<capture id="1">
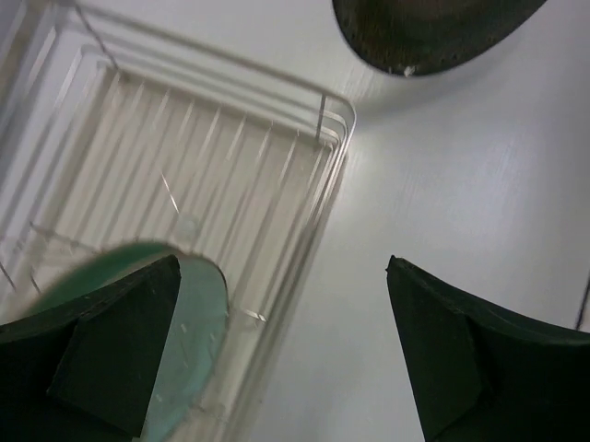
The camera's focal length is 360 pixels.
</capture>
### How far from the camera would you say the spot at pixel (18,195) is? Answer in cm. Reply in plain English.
I'd estimate 42.7 cm.

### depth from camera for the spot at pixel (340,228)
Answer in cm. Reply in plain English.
It's about 42.2 cm away.

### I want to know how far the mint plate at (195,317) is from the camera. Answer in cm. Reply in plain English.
32.2 cm or so.

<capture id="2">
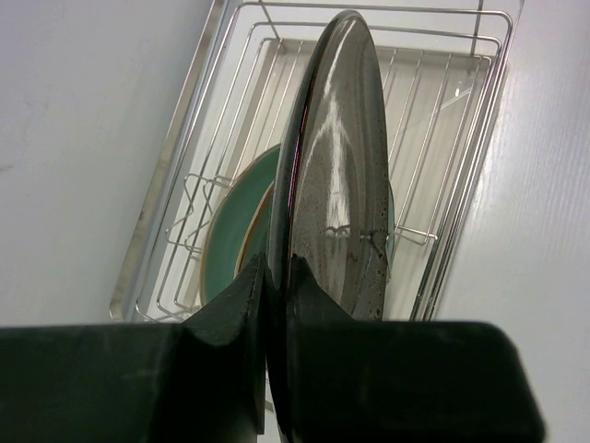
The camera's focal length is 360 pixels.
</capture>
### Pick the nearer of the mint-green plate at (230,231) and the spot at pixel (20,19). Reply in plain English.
Pretty sure it's the mint-green plate at (230,231).

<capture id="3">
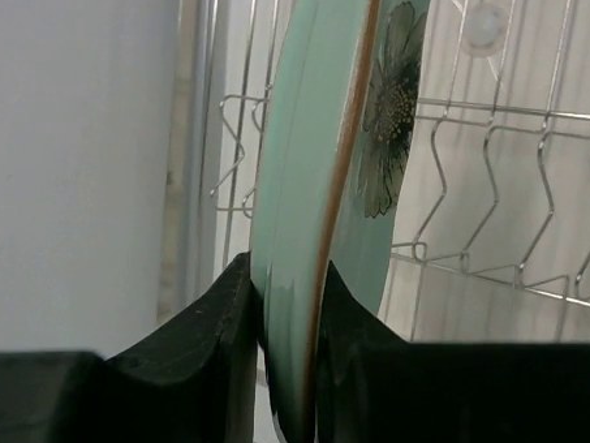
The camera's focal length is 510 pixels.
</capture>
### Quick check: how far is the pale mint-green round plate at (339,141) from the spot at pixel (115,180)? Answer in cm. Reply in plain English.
Roughly 44.8 cm.

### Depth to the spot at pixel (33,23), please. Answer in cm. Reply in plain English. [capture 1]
Around 47.8 cm.

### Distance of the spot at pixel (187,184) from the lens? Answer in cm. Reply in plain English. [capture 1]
About 42.1 cm from the camera.

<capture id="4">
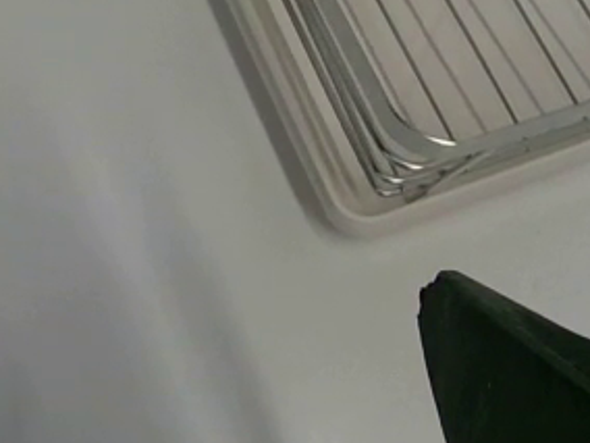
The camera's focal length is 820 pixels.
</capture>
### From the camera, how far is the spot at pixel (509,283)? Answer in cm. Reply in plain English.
I'd estimate 39.9 cm.

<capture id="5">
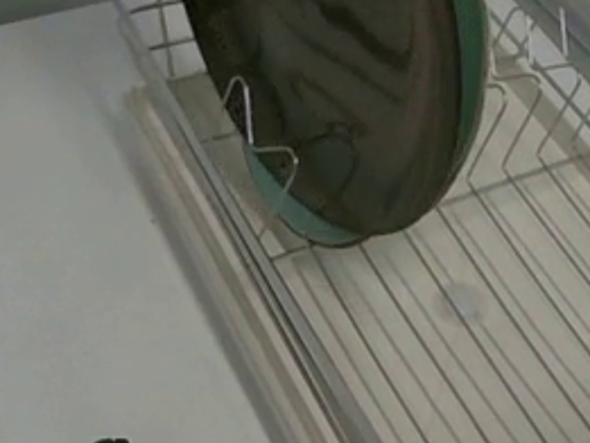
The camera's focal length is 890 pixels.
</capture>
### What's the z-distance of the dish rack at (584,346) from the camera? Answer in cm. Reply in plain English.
55.1 cm, roughly.

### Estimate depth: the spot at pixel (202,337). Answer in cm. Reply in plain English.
55.9 cm, roughly.

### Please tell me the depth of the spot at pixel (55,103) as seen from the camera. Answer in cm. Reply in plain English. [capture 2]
It's roughly 43.5 cm from the lens.

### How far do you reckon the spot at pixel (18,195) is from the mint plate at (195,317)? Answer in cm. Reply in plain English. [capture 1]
About 28.9 cm apart.

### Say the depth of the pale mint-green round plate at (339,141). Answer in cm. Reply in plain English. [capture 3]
I'd estimate 9.5 cm.

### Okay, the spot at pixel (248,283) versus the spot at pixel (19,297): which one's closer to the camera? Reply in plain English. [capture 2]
The nearer one is the spot at pixel (248,283).

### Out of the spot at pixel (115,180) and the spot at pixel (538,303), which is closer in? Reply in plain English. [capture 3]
That's the spot at pixel (538,303).

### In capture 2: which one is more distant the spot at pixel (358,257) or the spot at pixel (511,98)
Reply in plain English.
Farther: the spot at pixel (511,98)

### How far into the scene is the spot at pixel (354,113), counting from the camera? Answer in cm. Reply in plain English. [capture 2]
That's 19.9 cm.

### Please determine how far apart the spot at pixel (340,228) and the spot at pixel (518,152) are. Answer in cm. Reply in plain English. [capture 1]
My estimate is 22.6 cm.

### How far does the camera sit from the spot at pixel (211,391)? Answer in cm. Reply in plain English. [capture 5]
53.4 cm from the camera.

